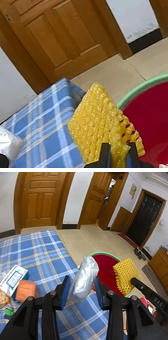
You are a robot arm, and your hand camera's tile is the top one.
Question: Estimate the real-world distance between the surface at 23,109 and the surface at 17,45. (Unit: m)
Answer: 1.31 meters

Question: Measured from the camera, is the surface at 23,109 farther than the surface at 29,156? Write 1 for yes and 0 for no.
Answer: 1

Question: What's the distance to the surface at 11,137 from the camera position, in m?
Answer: 0.17 meters

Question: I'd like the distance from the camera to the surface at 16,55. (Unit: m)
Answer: 1.57 meters

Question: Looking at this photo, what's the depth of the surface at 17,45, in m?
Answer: 1.66 meters

